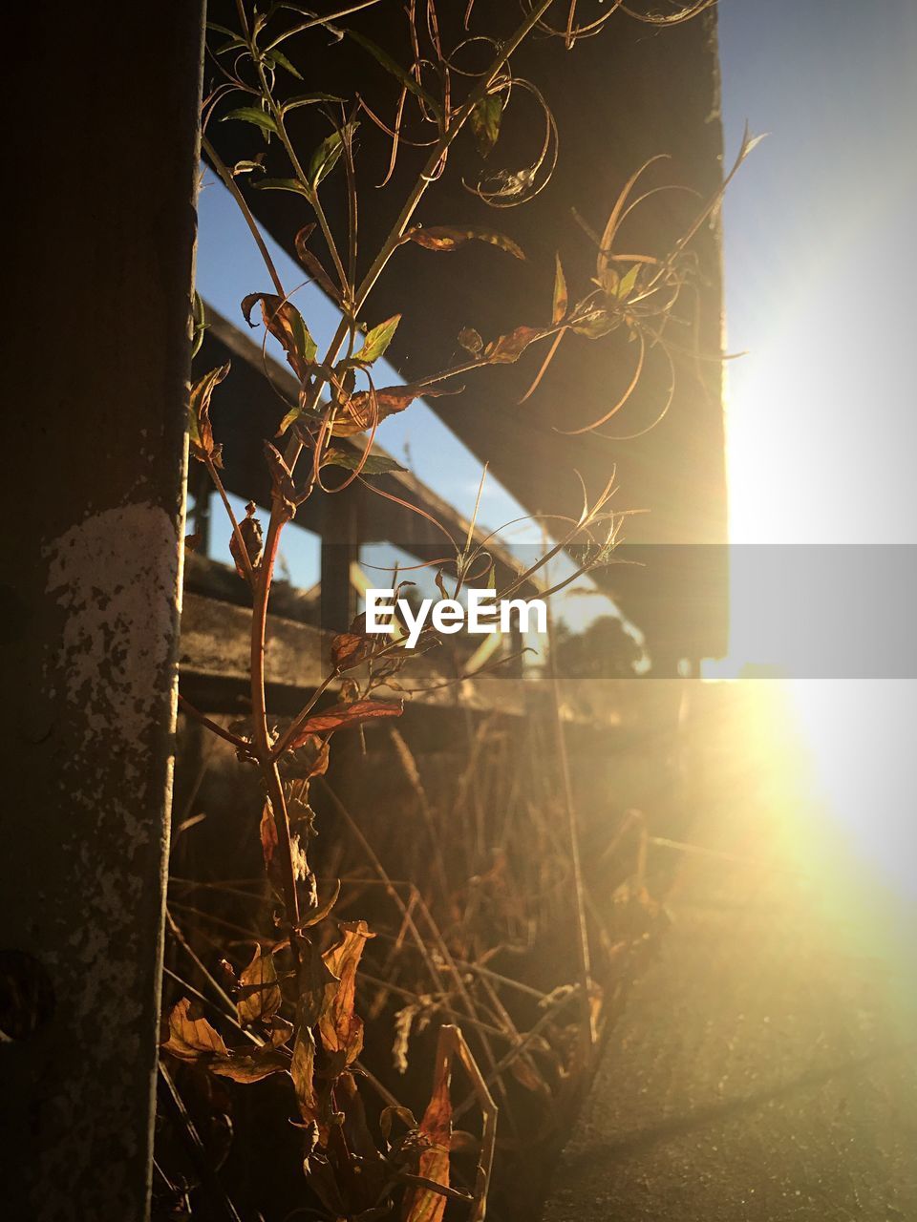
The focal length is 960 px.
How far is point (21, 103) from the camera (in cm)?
26.0
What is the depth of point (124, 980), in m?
0.241
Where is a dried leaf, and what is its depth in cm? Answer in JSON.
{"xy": [344, 994], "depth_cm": 27.2}
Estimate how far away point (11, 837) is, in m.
0.238
